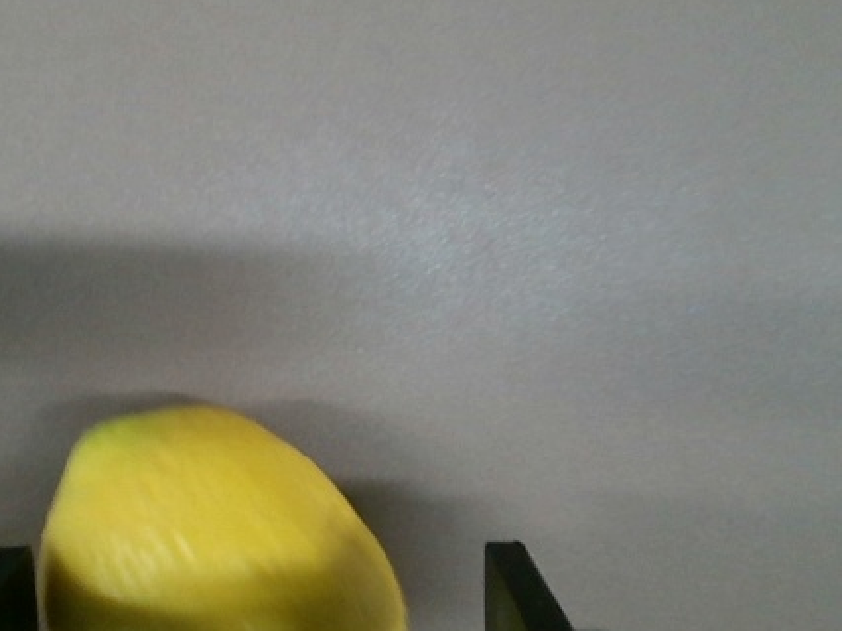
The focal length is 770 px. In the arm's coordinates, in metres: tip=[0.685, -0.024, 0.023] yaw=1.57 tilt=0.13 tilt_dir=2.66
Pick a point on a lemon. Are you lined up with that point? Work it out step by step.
Lemon: at (219, 580)
Going straight down, the gripper lands at: (262, 554)
Offset right in the picture ≈ -0.007 m
Offset up in the picture ≈ 0.009 m, after correcting for the viewing angle (in raw pixels, the point is below the landing spot)
Picture right, in the arm's axes = (cos(yaw), sin(yaw)) = (cos(1.57), sin(1.57)) = (0.001, 1.000)
Picture up, in the arm's axes = (-sin(yaw), cos(yaw)) = (-1.000, 0.001)
Move = offset right × picture right + offset up × picture up = -0.007 × (0.001, 1.000) + 0.009 × (-1.000, 0.001) = (-0.009, -0.007) m
New position = tip + move = (0.685, -0.024) + (-0.009, -0.007) = (0.676, -0.031) m
Length of the move = √((-0.009)² + (-0.007)²) = 0.011 m
Lined up (within 0.02 m)? 0.011 < 0.02, so yes
